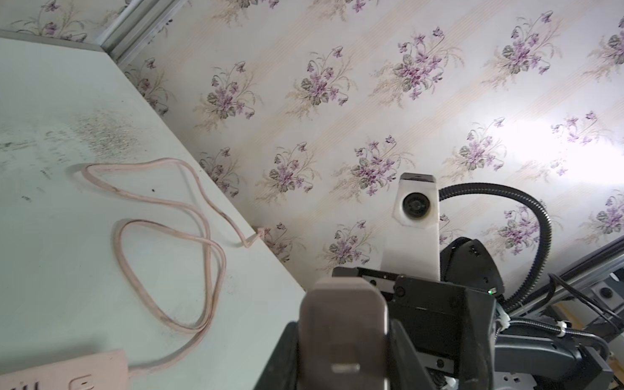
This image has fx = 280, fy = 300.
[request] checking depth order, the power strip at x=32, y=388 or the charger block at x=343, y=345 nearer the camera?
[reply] The charger block is in front.
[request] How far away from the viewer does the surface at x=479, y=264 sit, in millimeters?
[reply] Depth: 275 mm.
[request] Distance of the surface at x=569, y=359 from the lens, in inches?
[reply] Roughly 13 in from the viewpoint.
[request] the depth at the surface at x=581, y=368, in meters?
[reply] I'd estimate 0.33 m.
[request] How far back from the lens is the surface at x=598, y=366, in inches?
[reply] 12 in from the camera.
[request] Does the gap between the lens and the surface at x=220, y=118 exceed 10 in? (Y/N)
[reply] Y
